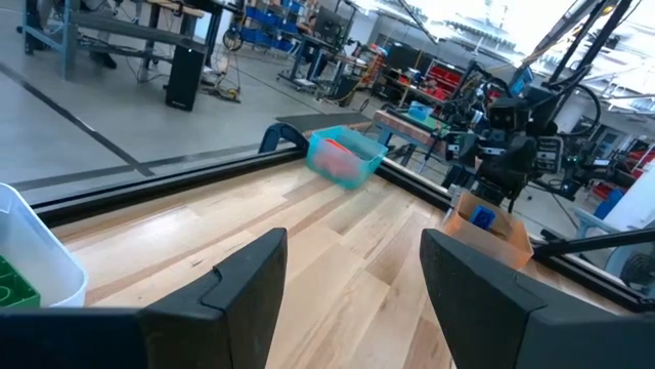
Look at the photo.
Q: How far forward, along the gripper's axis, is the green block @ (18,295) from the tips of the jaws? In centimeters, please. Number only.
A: 7.5
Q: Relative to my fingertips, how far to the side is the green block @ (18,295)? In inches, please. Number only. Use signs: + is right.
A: -8.2
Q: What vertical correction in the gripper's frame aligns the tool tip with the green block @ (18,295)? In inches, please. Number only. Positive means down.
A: 3.2
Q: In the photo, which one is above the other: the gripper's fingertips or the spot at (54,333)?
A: the gripper's fingertips
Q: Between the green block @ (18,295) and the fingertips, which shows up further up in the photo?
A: the fingertips
